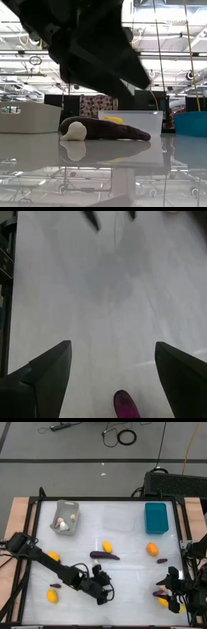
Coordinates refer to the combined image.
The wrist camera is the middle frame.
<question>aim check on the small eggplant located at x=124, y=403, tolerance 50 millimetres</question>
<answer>Nope.</answer>
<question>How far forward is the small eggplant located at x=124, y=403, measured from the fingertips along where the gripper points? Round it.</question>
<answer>About 5 centimetres.</answer>
